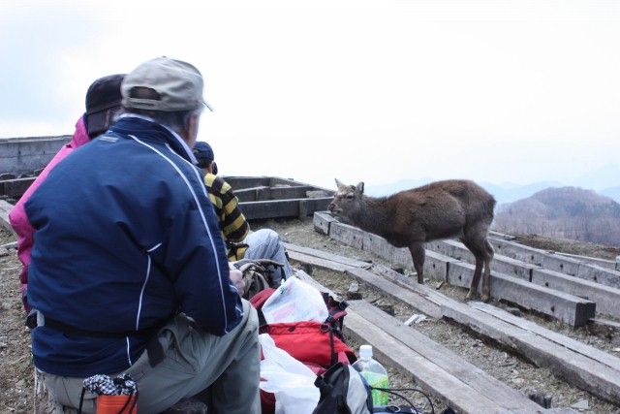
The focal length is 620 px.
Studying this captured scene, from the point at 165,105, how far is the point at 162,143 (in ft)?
0.60

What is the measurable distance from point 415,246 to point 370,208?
1.27 m

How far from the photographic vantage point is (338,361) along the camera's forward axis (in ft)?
13.8

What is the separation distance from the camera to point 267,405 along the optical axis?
3.77 meters

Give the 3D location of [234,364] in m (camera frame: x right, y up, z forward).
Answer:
(-0.39, -0.81, 3.20)

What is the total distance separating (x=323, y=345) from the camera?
4195 millimetres

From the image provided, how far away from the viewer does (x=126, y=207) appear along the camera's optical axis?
2.59 meters

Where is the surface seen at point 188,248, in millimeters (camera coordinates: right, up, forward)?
(-506, -173, 2582)

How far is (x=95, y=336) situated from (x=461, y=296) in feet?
23.0

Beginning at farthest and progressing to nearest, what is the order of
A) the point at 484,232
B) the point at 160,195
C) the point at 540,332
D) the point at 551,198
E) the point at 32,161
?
the point at 551,198 > the point at 32,161 > the point at 484,232 > the point at 540,332 > the point at 160,195

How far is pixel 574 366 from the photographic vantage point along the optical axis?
5055 mm

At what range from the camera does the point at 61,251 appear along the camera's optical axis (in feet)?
8.61

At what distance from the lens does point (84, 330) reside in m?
2.66

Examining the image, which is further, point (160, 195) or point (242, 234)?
point (242, 234)

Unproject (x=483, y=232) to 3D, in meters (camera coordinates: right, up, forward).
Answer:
(2.70, -0.39, 9.62)

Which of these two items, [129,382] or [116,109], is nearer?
[129,382]

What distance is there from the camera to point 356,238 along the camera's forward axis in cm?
1145

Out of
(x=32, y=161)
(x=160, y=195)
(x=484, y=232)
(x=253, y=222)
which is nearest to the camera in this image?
(x=160, y=195)

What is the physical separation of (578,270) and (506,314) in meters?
2.78

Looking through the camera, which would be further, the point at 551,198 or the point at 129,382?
the point at 551,198

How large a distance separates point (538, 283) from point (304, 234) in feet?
16.6

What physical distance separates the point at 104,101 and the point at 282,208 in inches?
349

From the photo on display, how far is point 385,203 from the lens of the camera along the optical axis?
10.4 m
